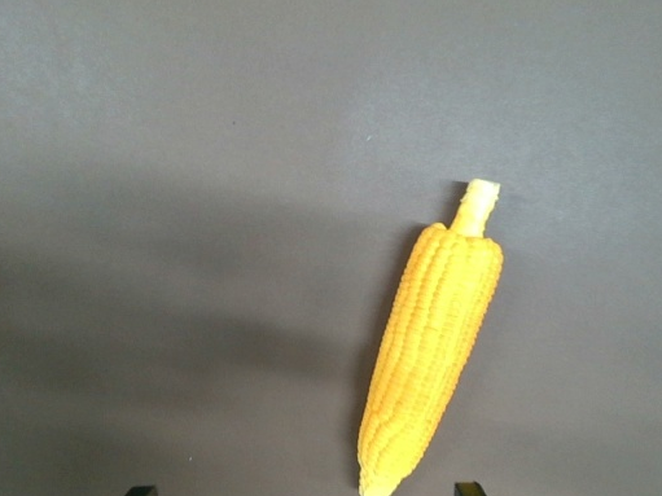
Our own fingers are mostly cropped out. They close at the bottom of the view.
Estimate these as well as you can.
gripper-frame up/down to the corn located at column 455, row 266 (centimeters; positive means down): -7.0
fingertip plane to the corn located at column 455, row 266 (centimeters): 10.1
the corn located at column 455, row 266 offset from gripper (L/R) (centimeters; count left as positive): -7.0
